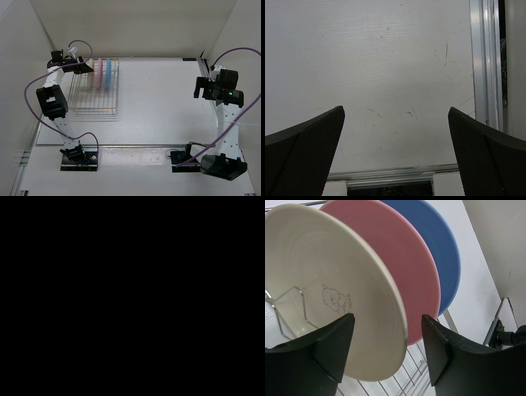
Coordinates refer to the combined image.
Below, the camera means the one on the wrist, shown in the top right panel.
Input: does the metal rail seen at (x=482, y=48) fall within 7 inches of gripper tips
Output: No.
